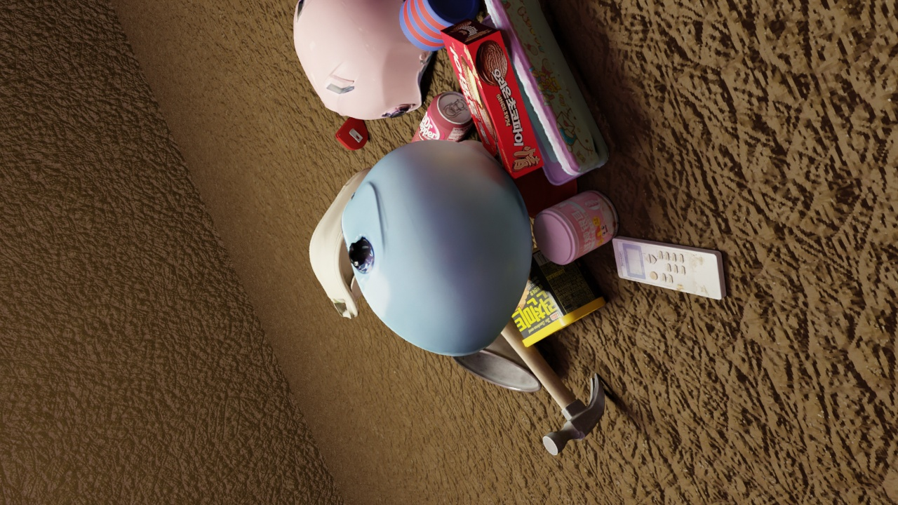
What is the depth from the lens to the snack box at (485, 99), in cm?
72.5
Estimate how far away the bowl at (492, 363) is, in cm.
97.6
